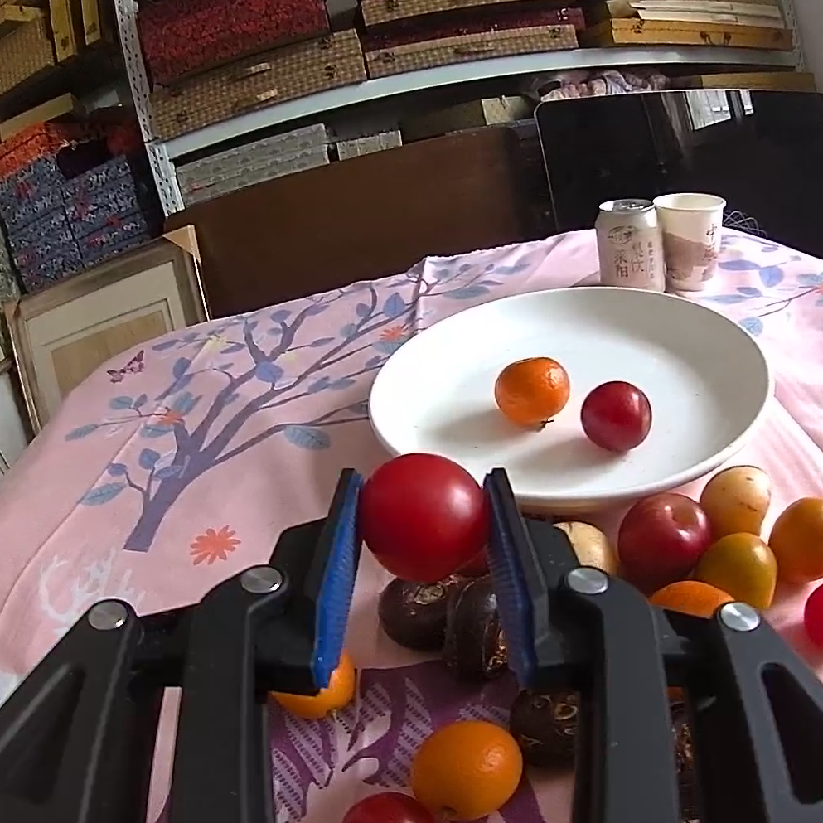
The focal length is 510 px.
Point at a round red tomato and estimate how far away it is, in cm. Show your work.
Location: (614, 413)
Edges: (616, 381), (616, 452)
Apparent size = 452 - 381 = 71 px
True size: about 3.8 cm
Depth = focal length * true size / apparent size = 510 * 3.8 / 71 = 27.3 cm
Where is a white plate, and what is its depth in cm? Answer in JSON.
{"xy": [706, 380], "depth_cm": 30.3}
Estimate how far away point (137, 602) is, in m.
0.233
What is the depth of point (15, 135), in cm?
104.8
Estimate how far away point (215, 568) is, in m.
0.252
